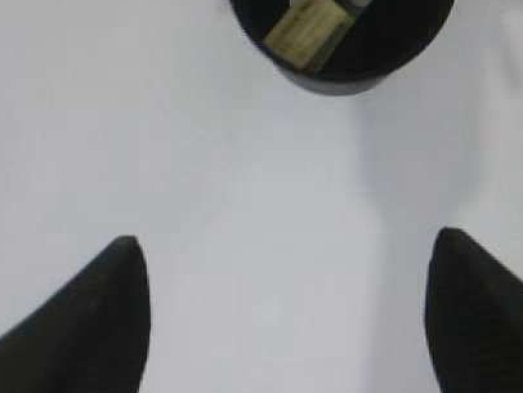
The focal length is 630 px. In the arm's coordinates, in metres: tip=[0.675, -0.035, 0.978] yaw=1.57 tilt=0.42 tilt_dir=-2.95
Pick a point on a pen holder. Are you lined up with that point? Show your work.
Pen holder: at (406, 16)
Where the gripper would land: (317, 190)
Gap right in the image ≈ 0.038 m
Gap up in the image ≈ 0.077 m
Image right, in the arm's axes = (cos(yaw), sin(yaw)) = (cos(1.57), sin(1.57)) = (0.001, 1.000)
Image up, in the arm's axes = (-sin(yaw), cos(yaw)) = (-1.000, 0.001)
Move = gap right * image right + gap up * image up = 0.038 * (0.001, 1.000) + 0.077 * (-1.000, 0.001) = (-0.077, 0.038) m
New position = tip + move = (0.675, -0.035) + (-0.077, 0.038) = (0.598, 0.003) m
Length of the move = sqrt((-0.077)^2 + 0.038^2) = 0.086 m
Lined up (within 0.02 m)? 0.086 >= 0.02, so no
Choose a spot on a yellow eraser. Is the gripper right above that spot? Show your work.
Yellow eraser: at (314, 23)
Where the gripper would land: (317, 190)
Gap right in the image ≈ 0.001 m
Gap up in the image ≈ 0.072 m
Image right, in the arm's axes = (cos(yaw), sin(yaw)) = (cos(1.57), sin(1.57)) = (0.001, 1.000)
Image up, in the arm's axes = (-sin(yaw), cos(yaw)) = (-1.000, 0.001)
Move = gap right * image right + gap up * image up = 0.001 * (0.001, 1.000) + 0.072 * (-1.000, 0.001) = (-0.072, 0.001) m
New position = tip + move = (0.675, -0.035) + (-0.072, 0.001) = (0.603, -0.034) m
Length of the move = sqrt((-0.072)^2 + 0.001^2) = 0.072 m
Lined up (within 0.02 m)? 0.072 >= 0.02, so no
